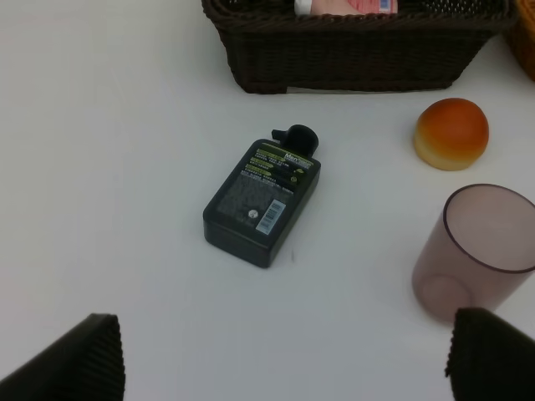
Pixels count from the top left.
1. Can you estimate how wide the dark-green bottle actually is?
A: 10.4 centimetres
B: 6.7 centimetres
B
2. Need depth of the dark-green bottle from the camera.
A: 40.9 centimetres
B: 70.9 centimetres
A
